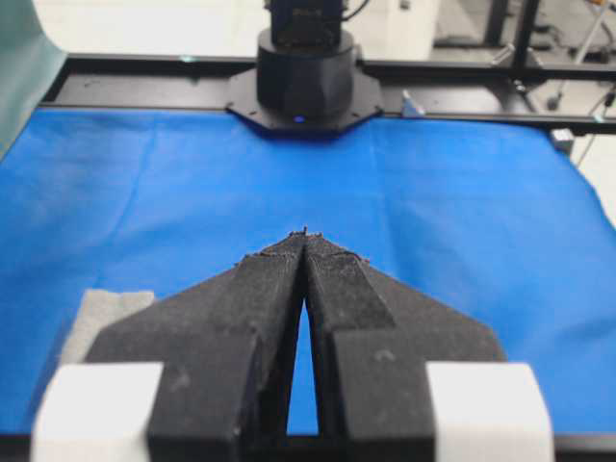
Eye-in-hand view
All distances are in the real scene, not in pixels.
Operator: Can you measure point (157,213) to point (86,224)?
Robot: Around 6.3 cm, point to point.
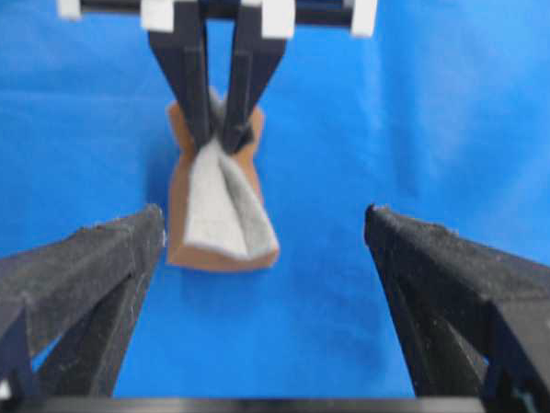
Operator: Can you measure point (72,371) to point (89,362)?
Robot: Around 0.4 cm, point to point.
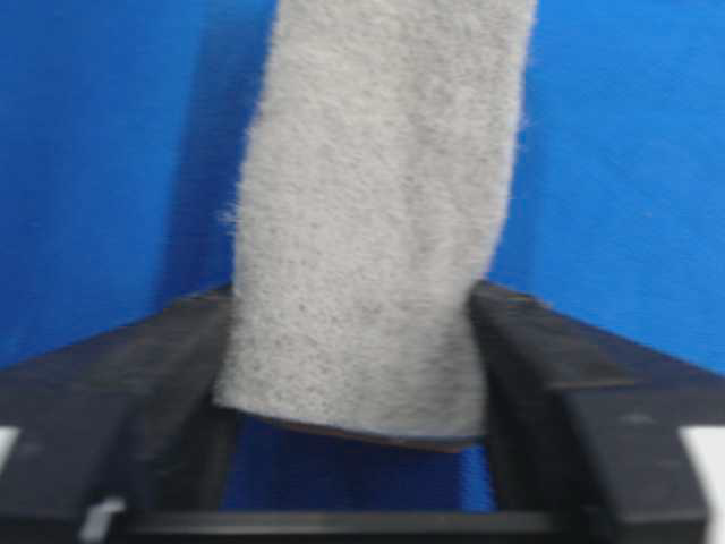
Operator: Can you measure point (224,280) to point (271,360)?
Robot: Around 3.8 cm, point to point.
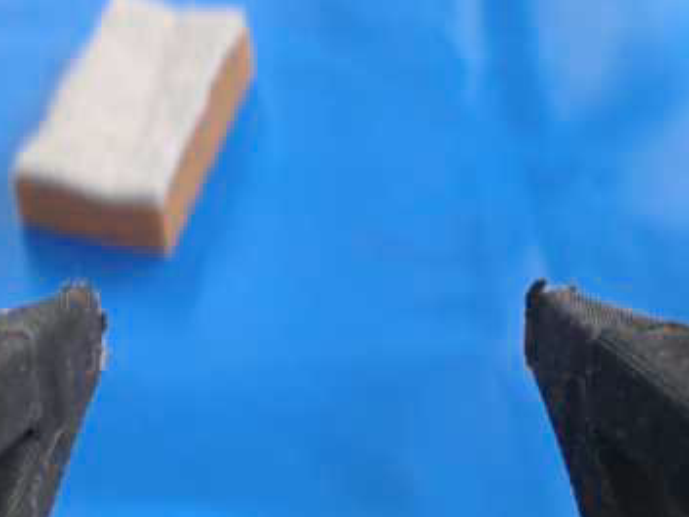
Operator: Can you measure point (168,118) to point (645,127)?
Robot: Around 18.8 cm, point to point.
